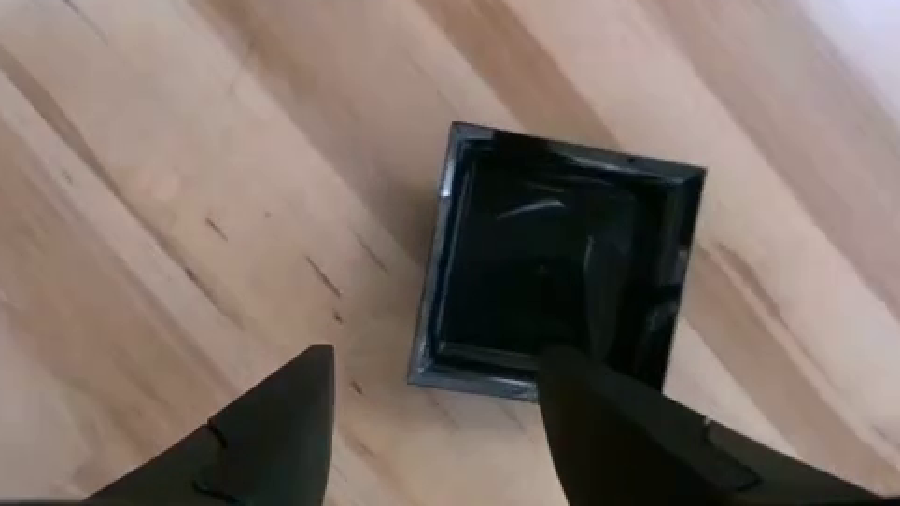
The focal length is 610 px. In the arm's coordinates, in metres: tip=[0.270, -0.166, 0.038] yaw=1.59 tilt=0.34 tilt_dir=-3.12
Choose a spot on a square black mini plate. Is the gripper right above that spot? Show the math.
Square black mini plate: at (555, 264)
Where the gripper would land: (432, 336)
Error right in the image ≈ 0.032 m
Error up in the image ≈ 0.017 m
Image right, in the arm's axes = (cos(yaw), sin(yaw)) = (cos(1.59), sin(1.59)) = (-0.019, 1.000)
Image up, in the arm's axes = (-sin(yaw), cos(yaw)) = (-1.000, -0.019)
Move = error right · image right + error up · image up = 0.032 · (-0.019, 1.000) + 0.017 · (-1.000, -0.019) = (-0.018, 0.032) m
Goal = tip + move = (0.270, -0.166) + (-0.018, 0.032) = (0.252, -0.134) m
Distance to move = √((-0.018)² + 0.032²) = 0.037 m
Lined up (within 0.02 m)? 0.037 ≥ 0.02, so no
